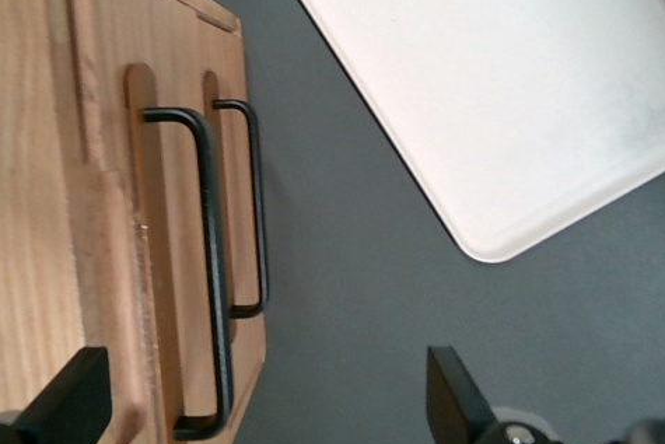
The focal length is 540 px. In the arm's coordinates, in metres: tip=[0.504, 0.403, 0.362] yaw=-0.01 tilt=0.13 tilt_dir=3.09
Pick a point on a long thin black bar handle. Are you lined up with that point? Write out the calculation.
Long thin black bar handle: at (192, 429)
Spot straight below the gripper: (338, 178)
Error right in the image ≈ -0.058 m
Error up in the image ≈ -0.089 m
Image right, in the arm's axes = (cos(yaw), sin(yaw)) = (cos(-0.01), sin(-0.01)) = (1.000, -0.010)
Image up, in the arm's axes = (-sin(yaw), cos(yaw)) = (0.010, 1.000)
Move = error right × image right + error up × image up = -0.058 × (1.000, -0.010) + (-0.089) × (0.010, 1.000) = (-0.059, -0.088) m
Goal = tip + move = (0.504, 0.403) + (-0.059, -0.088) = (0.445, 0.315) m
Distance to move = √((-0.059)² + (-0.088)²) = 0.106 m
Lined up (within 0.02 m)? 0.106 ≥ 0.02, so no
